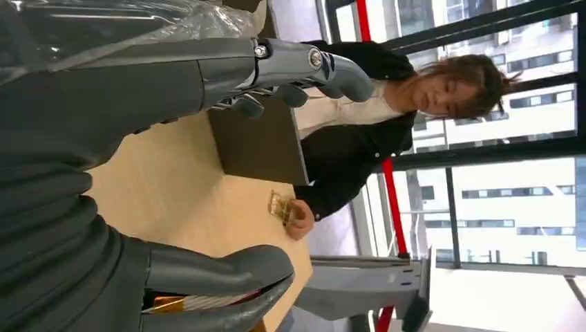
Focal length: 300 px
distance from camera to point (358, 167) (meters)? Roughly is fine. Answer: 0.80 meters
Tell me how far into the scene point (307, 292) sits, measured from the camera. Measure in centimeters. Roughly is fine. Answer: 109 centimeters
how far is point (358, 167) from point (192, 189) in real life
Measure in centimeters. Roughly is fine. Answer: 48 centimeters
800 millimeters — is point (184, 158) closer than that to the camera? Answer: yes
